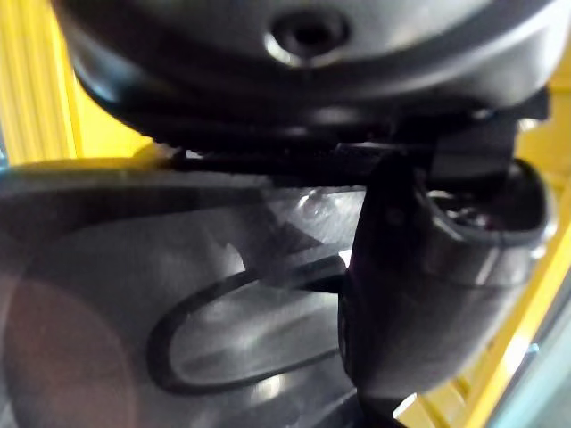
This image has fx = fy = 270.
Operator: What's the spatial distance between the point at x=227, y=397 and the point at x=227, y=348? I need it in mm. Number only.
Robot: 23
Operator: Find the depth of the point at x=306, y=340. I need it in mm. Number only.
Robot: 106
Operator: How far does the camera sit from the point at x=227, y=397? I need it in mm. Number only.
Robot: 96
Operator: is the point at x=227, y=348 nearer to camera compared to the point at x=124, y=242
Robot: Nope
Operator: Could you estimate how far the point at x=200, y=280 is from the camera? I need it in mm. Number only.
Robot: 73
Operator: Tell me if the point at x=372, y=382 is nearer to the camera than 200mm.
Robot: Yep
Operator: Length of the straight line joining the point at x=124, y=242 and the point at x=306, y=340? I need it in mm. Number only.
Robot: 75
